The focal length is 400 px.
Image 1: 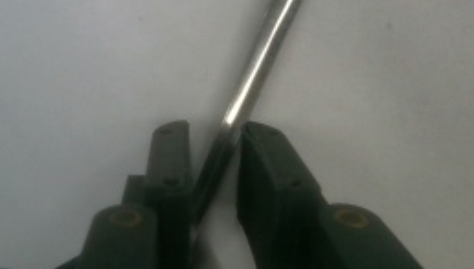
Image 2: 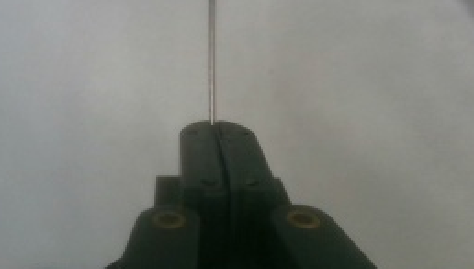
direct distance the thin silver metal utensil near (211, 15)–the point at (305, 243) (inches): 4
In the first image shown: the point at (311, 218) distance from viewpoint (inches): 3
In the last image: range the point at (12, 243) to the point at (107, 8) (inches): 4
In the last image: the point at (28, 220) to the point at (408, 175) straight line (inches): 6
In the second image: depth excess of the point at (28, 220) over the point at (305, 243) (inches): 3
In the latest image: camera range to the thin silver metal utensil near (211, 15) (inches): 6
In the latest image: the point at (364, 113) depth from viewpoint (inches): 6
